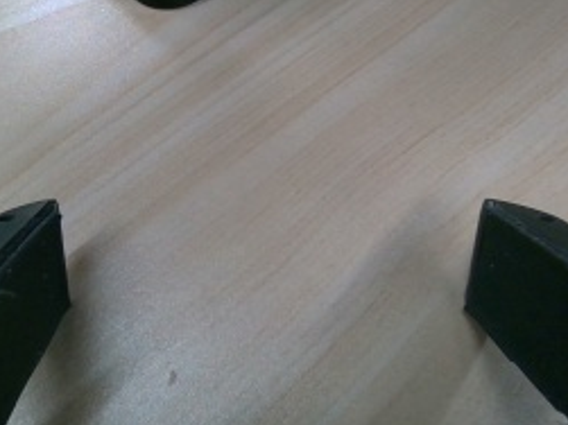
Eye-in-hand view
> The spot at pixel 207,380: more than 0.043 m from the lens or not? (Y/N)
Y
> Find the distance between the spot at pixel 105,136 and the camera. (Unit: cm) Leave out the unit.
11.6
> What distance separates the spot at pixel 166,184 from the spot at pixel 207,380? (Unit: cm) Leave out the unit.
4.5
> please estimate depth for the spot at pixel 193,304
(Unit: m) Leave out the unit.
0.101
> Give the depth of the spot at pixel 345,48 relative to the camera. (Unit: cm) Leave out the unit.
13.7
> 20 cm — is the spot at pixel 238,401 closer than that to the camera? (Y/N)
Y
